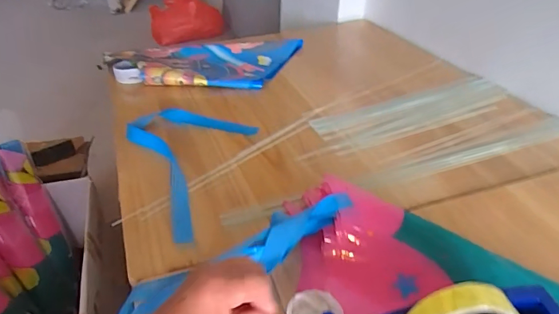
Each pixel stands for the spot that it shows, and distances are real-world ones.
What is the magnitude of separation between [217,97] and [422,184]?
486 mm

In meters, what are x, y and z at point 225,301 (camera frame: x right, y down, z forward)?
(-0.040, 0.105, 0.309)

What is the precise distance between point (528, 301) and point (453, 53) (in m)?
1.609

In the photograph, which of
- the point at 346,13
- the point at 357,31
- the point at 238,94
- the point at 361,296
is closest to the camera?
the point at 361,296

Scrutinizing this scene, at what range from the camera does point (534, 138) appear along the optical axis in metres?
0.749

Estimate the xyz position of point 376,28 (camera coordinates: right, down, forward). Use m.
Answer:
(0.274, -0.365, 1.220)

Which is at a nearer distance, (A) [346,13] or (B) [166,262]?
(B) [166,262]

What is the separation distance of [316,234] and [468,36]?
149.3 centimetres

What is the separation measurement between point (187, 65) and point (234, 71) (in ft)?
0.378

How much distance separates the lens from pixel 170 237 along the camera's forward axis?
553 millimetres

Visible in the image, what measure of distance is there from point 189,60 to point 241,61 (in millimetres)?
130

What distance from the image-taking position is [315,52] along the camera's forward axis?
127.3 cm

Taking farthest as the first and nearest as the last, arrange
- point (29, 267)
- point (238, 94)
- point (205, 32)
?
point (205, 32), point (238, 94), point (29, 267)

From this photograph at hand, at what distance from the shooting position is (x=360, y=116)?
820 millimetres

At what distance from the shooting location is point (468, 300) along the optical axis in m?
0.329

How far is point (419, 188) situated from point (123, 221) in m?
0.427

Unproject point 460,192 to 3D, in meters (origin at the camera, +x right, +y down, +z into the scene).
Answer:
(0.258, 0.051, 0.629)

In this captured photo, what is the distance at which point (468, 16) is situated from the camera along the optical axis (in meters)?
1.665

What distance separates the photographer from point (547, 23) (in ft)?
5.367

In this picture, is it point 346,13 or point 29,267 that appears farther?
point 346,13

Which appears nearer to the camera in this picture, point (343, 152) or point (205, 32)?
point (343, 152)

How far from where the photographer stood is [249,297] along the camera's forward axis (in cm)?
32.5

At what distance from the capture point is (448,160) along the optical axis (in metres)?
0.700
